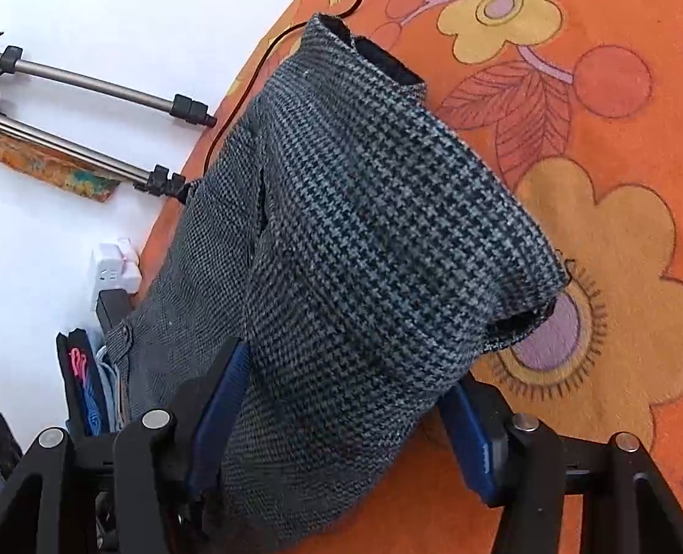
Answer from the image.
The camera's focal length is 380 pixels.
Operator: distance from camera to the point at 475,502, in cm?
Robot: Roughly 9.9 cm
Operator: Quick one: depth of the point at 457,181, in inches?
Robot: Roughly 2.7 in
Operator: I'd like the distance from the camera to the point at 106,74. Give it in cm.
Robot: Roughly 29.0 cm
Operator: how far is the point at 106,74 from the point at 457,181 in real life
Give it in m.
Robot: Roughly 0.395 m
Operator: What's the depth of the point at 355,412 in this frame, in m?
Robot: Roughly 0.092 m
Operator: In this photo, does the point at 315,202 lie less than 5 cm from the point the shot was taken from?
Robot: No
